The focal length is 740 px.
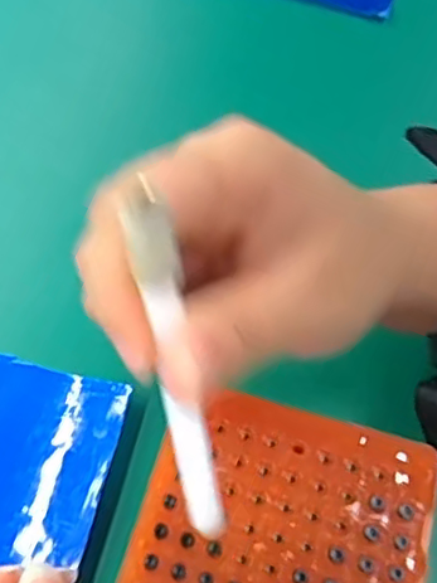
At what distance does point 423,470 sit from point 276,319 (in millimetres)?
91

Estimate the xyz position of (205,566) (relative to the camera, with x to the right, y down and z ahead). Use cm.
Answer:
(-0.4, 8.0, 22.1)

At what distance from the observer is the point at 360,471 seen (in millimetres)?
235

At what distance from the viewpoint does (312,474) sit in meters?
0.23

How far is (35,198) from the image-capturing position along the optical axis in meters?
0.36

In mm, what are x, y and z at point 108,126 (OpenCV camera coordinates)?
(-59, -88, 386)

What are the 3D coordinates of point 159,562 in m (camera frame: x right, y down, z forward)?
(-0.018, 0.079, 0.221)

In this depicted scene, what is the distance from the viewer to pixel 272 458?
23.6 cm

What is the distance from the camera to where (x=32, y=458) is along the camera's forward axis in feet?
0.99

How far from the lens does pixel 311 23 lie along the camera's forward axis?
0.43 meters

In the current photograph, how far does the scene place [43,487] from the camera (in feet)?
0.97

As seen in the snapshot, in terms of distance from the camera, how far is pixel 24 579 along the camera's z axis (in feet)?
0.59

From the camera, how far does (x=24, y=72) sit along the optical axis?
40.5 cm
